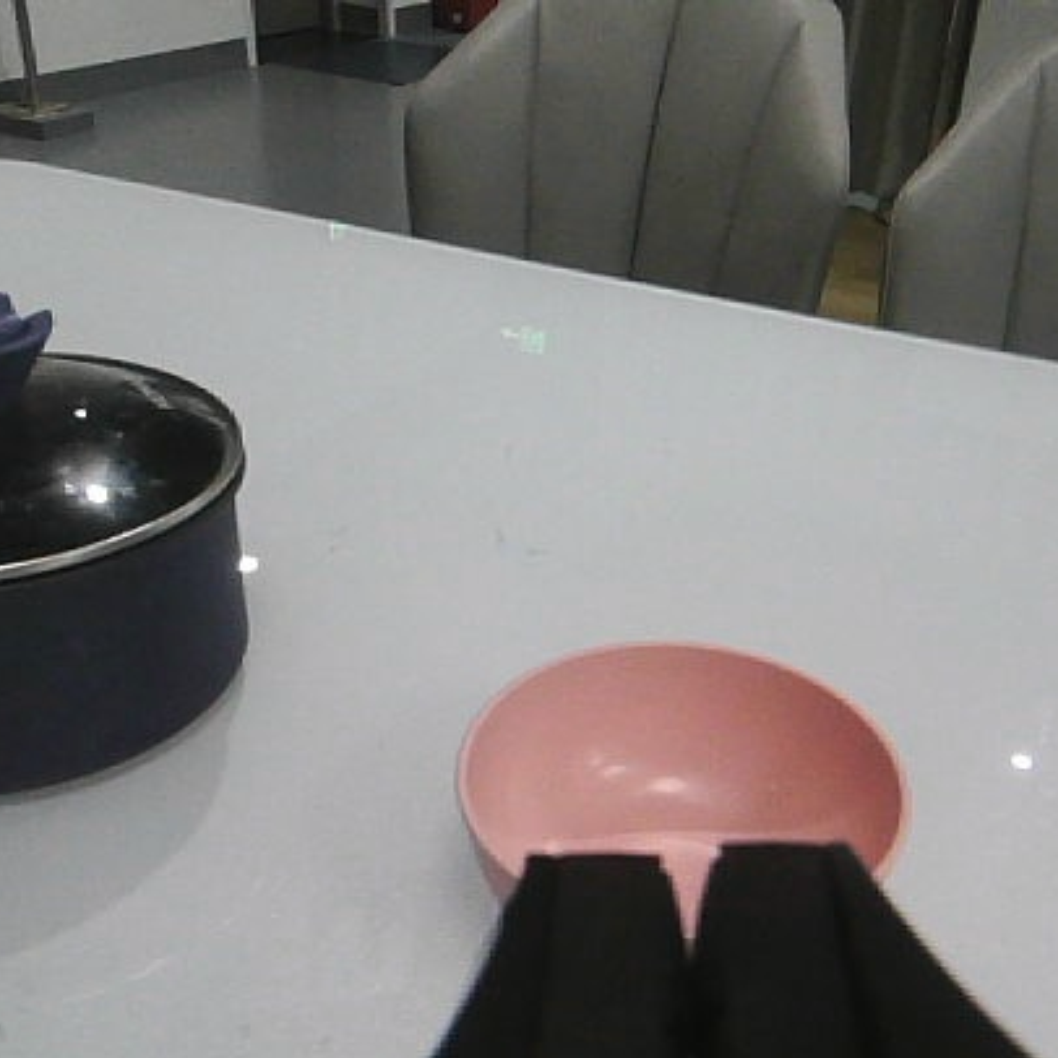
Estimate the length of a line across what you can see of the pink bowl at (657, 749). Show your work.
Real size ≈ 13.5 cm
Opposite edges: (459, 788), (905, 788)
Size in the image = 905 - 459 = 446 px
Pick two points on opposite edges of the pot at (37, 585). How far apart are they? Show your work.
Real size ≈ 16.1 cm
Opposite edges: (40, 314), (40, 785)
Size in the image = 785 - 314 = 471 px
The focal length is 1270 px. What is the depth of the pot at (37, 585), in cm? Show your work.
Depth = focal length · real size / size in the image = 1270 · 16.1 / 471 = 43.4 cm
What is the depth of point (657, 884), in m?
0.109
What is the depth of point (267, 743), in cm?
47.2
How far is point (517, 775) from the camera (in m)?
0.422
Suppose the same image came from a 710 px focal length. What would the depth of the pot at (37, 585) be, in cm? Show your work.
Depth = focal length · real size / size in the image = 710 · 16.1 / 471 = 24.3 cm
